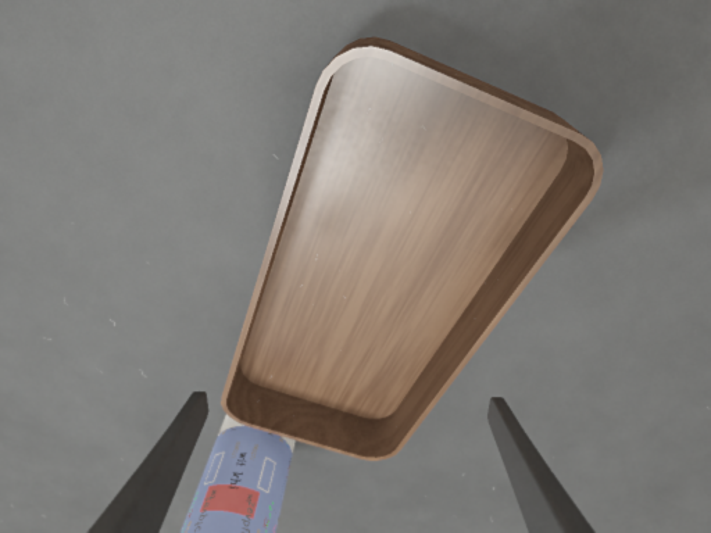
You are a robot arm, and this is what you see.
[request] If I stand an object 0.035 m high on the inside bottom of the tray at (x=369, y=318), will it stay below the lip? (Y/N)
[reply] N
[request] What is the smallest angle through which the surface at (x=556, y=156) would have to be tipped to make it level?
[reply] around 0°
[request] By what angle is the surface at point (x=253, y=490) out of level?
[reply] around 90°
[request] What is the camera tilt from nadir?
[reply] around 34°
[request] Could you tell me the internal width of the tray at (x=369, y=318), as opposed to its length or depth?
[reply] around 0.089 m
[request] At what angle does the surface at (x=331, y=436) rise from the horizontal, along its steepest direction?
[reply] around 90°
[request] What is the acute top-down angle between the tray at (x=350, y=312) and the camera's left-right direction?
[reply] around 69°
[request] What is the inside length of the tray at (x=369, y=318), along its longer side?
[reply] around 0.178 m
